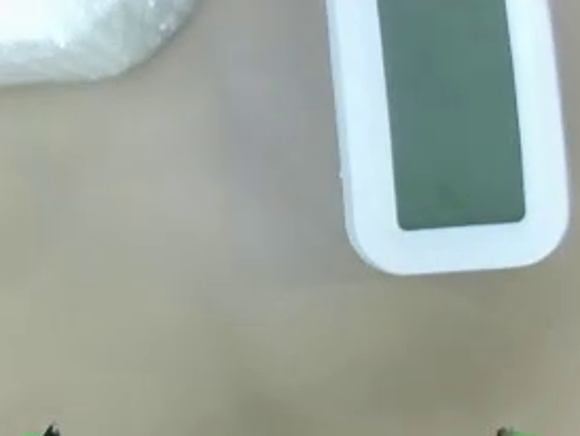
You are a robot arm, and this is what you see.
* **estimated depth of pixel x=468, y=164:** 23cm
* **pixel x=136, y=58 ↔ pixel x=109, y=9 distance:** 6cm
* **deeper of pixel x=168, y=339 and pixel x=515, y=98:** Pixel x=168, y=339
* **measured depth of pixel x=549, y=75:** 23cm
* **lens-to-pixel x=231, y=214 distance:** 28cm
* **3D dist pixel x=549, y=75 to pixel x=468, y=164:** 4cm
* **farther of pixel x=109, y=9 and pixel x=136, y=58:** Pixel x=136, y=58
